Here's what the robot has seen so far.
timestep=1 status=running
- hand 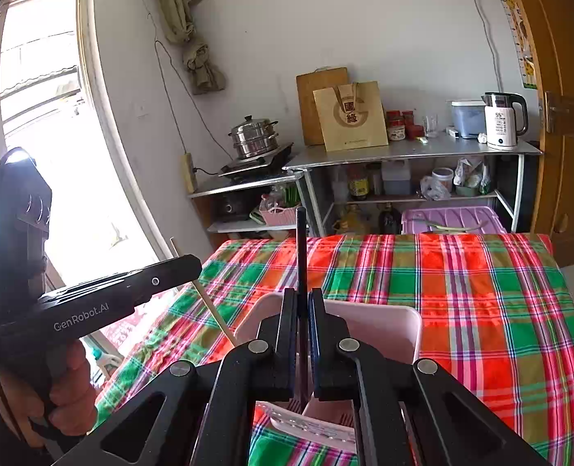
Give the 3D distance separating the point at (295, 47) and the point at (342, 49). 27.9 cm
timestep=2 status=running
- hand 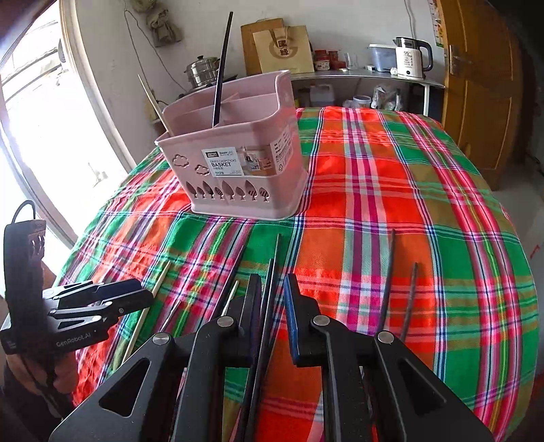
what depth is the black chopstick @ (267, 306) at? 16.1 cm
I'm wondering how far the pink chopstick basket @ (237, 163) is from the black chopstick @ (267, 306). 12.9 cm
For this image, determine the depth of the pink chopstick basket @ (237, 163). 18.7 cm
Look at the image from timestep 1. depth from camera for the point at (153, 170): 119.3 cm
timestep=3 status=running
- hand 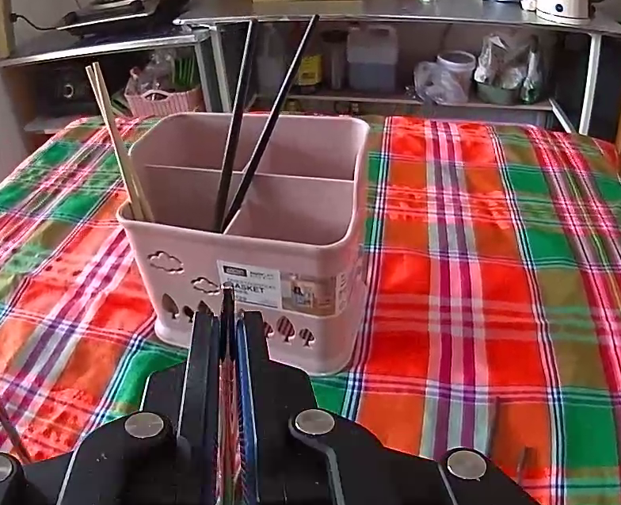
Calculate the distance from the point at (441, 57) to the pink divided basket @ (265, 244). 141.9 cm
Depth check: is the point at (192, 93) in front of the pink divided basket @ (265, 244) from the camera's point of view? no
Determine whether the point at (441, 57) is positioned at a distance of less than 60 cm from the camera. no
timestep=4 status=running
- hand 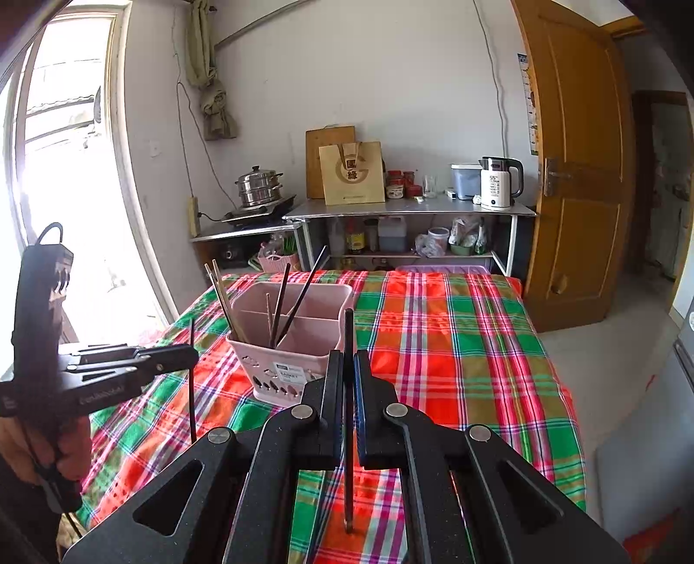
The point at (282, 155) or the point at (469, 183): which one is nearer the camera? the point at (469, 183)
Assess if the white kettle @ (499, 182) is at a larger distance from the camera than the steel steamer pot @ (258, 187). no
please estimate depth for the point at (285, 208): 147.5 cm
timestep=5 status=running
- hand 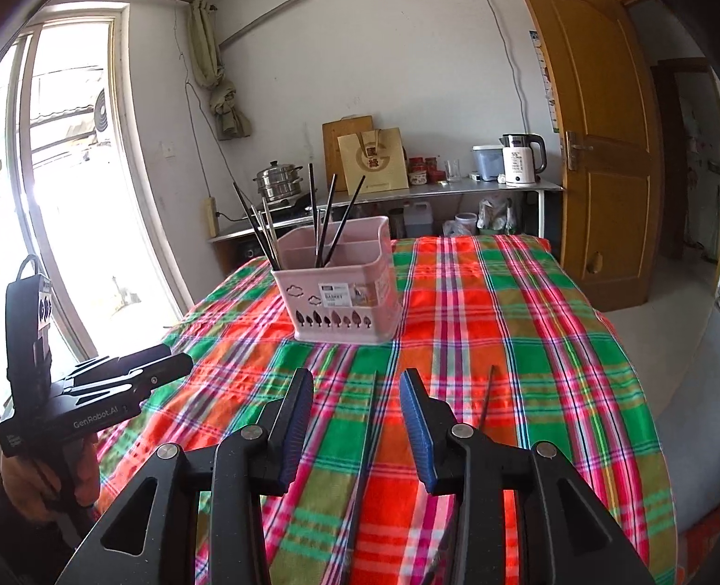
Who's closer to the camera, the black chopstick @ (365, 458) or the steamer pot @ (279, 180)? the black chopstick
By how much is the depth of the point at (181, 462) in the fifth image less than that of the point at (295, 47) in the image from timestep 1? 112.3 cm
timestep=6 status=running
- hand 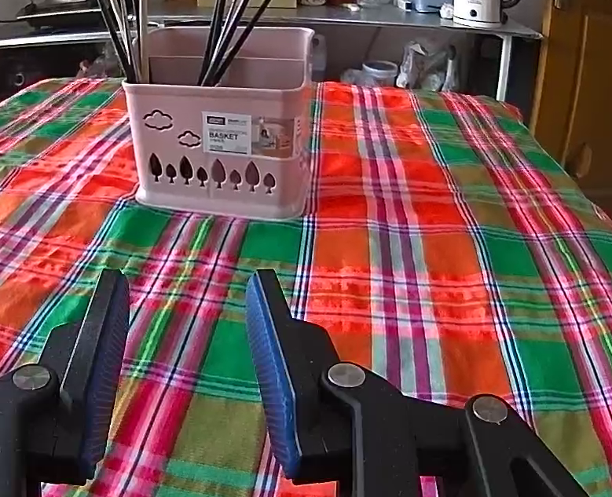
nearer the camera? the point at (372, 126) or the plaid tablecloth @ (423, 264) the plaid tablecloth @ (423, 264)
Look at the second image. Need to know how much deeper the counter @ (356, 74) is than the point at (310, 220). 55.9 cm
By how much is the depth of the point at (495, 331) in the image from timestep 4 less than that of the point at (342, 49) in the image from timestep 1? 69.9 cm
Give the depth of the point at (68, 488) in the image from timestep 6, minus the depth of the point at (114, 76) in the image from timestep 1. -68.9 cm
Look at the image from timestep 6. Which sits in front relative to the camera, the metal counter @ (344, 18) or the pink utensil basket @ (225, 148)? the pink utensil basket
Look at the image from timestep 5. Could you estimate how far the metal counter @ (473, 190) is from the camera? 110.1 cm
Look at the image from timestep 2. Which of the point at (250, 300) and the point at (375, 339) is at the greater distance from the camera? the point at (250, 300)
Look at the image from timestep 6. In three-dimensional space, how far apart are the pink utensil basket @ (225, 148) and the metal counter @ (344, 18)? 99.1 cm
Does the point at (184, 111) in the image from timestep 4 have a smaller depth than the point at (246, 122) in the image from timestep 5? yes
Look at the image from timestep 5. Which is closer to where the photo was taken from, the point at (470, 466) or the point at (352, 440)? the point at (470, 466)
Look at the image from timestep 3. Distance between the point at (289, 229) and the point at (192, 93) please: 107.4 cm
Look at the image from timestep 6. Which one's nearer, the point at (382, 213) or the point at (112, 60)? the point at (382, 213)
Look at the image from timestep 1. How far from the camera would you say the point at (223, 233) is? 158.8 cm
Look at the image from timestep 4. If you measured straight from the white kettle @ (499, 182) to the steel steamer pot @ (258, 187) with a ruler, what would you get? 120.5 cm
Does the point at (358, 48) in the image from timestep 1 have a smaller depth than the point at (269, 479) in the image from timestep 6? no
